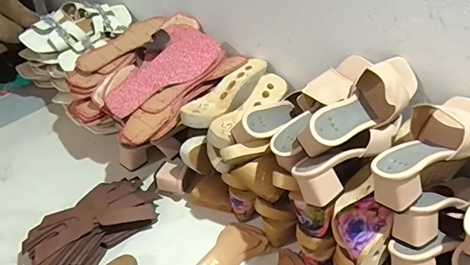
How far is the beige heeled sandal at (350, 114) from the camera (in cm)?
59.5
